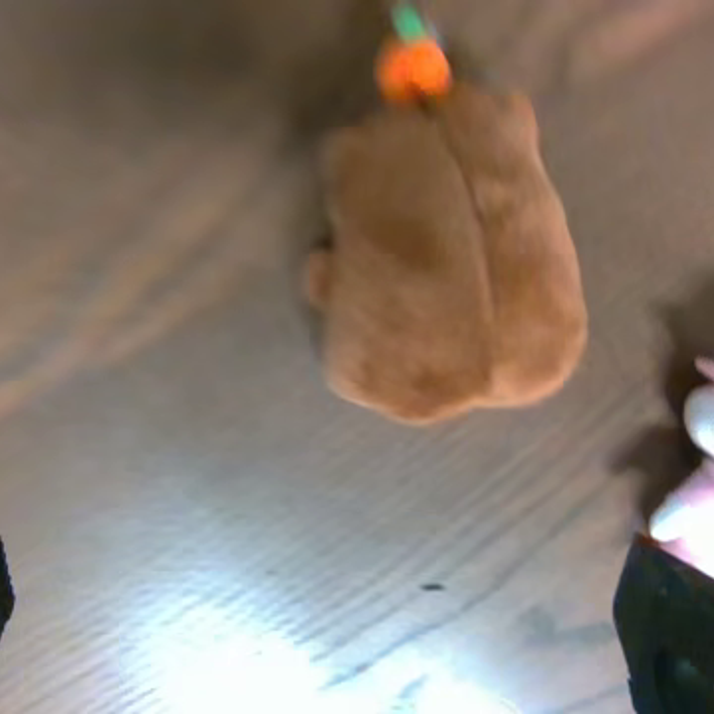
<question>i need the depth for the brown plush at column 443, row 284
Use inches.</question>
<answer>6.9 inches</answer>
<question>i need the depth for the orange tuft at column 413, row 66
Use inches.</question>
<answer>8.1 inches</answer>
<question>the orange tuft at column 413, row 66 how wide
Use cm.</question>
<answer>2.3 centimeters</answer>
